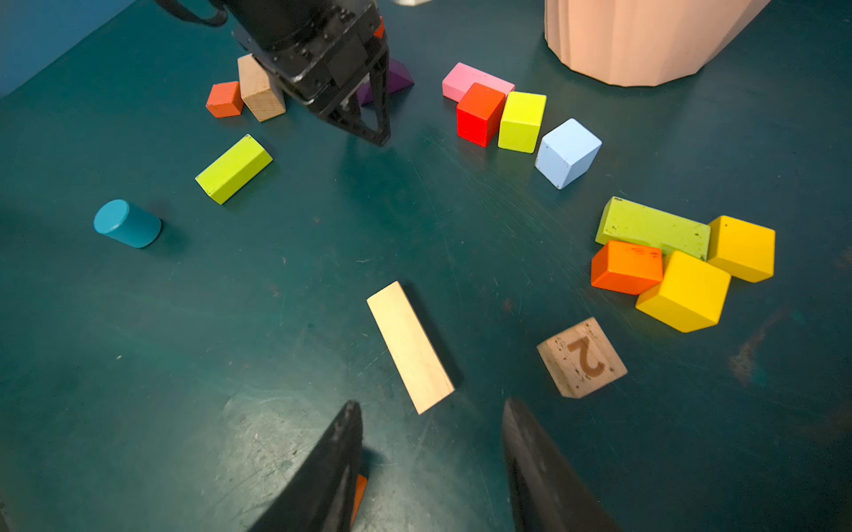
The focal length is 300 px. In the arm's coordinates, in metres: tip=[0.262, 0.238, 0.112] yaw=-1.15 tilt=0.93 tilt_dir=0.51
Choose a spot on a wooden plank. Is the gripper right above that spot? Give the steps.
Wooden plank: pixel (427, 383)
Spot straight below the gripper: (445, 415)
Gap right in the picture ~ -0.010 m
Gap up in the picture ~ 0.017 m
Picture right, in the arm's axes = (cos(yaw), sin(yaw)) = (cos(-1.15), sin(-1.15)) = (0.408, -0.913)
Picture up, in the arm's axes = (-sin(yaw), cos(yaw)) = (0.913, 0.408)
Move = gap right * picture right + gap up * picture up = -0.010 * (0.408, -0.913) + 0.017 * (0.913, 0.408) = (0.011, 0.016) m
Target = tip + move = (0.262, 0.238) + (0.011, 0.016) = (0.273, 0.254) m
Distance to move = sqrt(0.011**2 + 0.016**2) = 0.019 m
Lined up (within 0.02 m)? 0.019 < 0.02, so yes
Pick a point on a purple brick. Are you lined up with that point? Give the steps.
Purple brick: pixel (400, 80)
Spot straight below the gripper: (445, 415)
Gap right in the picture ~ -0.039 m
Gap up in the picture ~ 0.275 m
Picture right, in the arm's axes = (cos(yaw), sin(yaw)) = (cos(-1.15), sin(-1.15)) = (0.408, -0.913)
Picture up, in the arm's axes = (-sin(yaw), cos(yaw)) = (0.913, 0.408)
Move = gap right * picture right + gap up * picture up = -0.039 * (0.408, -0.913) + 0.275 * (0.913, 0.408) = (0.235, 0.148) m
Target = tip + move = (0.262, 0.238) + (0.235, 0.148) = (0.497, 0.386) m
Distance to move = sqrt(0.235**2 + 0.148**2) = 0.278 m
Lined up (within 0.02 m)? 0.278 >= 0.02, so no
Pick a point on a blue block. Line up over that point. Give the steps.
Blue block: pixel (569, 148)
Spot straight below the gripper: (445, 415)
Gap right in the picture ~ 0.095 m
Gap up in the picture ~ 0.163 m
Picture right, in the arm's axes = (cos(yaw), sin(yaw)) = (cos(-1.15), sin(-1.15)) = (0.408, -0.913)
Picture up, in the arm's axes = (-sin(yaw), cos(yaw)) = (0.913, 0.408)
Move = gap right * picture right + gap up * picture up = 0.095 * (0.408, -0.913) + 0.163 * (0.913, 0.408) = (0.188, -0.020) m
Target = tip + move = (0.262, 0.238) + (0.188, -0.020) = (0.450, 0.218) m
Distance to move = sqrt(0.188**2 + (-0.020)**2) = 0.189 m
Lined up already (within 0.02 m)? 0.189 >= 0.02, so no
